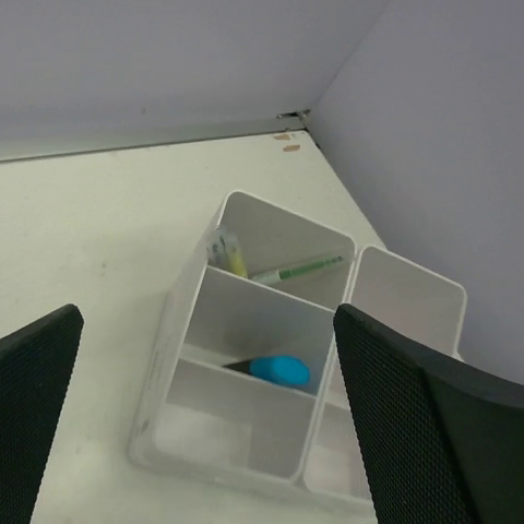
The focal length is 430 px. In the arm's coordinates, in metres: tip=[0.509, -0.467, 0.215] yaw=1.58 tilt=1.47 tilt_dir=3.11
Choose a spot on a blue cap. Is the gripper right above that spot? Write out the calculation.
Blue cap: pixel (278, 370)
Spot straight below the gripper: (107, 448)
Offset right in the picture ≈ 0.074 m
Offset up in the picture ≈ 0.027 m
Picture right, in the arm's axes = (cos(yaw), sin(yaw)) = (cos(1.58), sin(1.58)) = (-0.009, 1.000)
Picture up, in the arm's axes = (-sin(yaw), cos(yaw)) = (-1.000, -0.009)
Move = offset right × picture right + offset up × picture up = 0.074 × (-0.009, 1.000) + 0.027 × (-1.000, -0.009) = (-0.028, 0.074) m
New position = tip + move = (0.509, -0.467) + (-0.028, 0.074) = (0.481, -0.393) m
Distance to move = √((-0.028)² + 0.074²) = 0.079 m
Lined up (within 0.02 m)? 0.079 ≥ 0.02, so no
